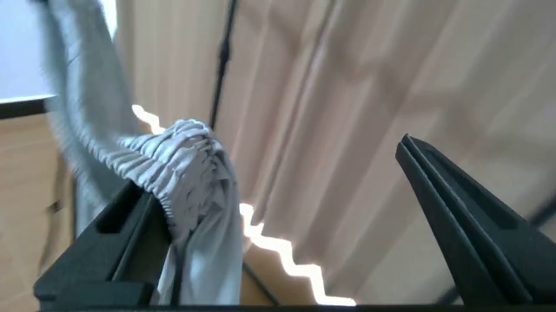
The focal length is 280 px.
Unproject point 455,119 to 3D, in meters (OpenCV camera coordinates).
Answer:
(0.420, -0.091, 0.660)

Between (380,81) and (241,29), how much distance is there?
489 mm

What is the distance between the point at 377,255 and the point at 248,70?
78.3 cm

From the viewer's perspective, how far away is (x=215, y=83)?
109.5cm

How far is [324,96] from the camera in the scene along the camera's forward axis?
84.7cm

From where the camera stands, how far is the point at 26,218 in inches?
41.82

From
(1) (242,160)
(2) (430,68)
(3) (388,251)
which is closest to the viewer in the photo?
(2) (430,68)

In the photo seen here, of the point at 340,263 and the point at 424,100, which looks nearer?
the point at 424,100

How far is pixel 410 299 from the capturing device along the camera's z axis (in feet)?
3.107

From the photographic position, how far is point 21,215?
1.071m

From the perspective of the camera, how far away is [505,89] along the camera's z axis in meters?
0.582

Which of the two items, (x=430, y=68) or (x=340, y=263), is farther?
(x=340, y=263)

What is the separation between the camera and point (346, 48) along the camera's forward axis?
2.459 feet

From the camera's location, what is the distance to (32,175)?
1217 millimetres

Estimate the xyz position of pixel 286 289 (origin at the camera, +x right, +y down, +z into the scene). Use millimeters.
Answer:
(34, 500, 1063)

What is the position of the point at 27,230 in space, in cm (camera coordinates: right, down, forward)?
(-92.4, 27.1, 102.9)

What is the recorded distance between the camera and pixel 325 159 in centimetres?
94.1

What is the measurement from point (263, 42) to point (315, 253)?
0.826m

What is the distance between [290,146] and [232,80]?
12.98 inches

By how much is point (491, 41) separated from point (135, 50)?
55.10 inches

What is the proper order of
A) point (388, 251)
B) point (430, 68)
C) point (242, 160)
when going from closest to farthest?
point (430, 68), point (388, 251), point (242, 160)

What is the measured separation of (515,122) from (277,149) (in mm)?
685

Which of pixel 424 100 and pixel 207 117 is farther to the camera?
pixel 207 117
